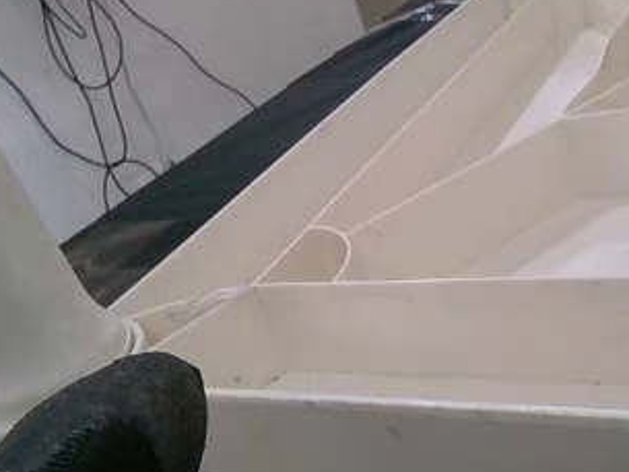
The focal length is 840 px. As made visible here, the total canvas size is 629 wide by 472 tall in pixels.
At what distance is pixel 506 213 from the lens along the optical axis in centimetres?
27.3

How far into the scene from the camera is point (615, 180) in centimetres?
27.3

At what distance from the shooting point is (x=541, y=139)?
27.5 cm

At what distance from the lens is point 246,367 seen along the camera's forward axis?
0.250 metres

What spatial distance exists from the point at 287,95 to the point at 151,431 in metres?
0.486

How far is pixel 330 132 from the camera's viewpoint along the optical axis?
0.337m

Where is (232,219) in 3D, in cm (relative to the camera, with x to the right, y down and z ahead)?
(-2.8, -0.5, 29.8)

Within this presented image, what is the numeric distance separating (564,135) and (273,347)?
11.9 centimetres

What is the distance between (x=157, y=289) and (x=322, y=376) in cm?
6.8

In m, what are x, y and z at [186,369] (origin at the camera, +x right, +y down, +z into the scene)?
(-0.015, 0.016, 0.100)

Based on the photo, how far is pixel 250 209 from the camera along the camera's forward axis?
0.302 m

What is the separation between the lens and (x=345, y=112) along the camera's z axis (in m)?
0.348

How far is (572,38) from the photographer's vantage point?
0.452 meters

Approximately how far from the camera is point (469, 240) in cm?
26.8

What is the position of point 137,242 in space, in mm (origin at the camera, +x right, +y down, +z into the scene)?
(-86, 4, 423)
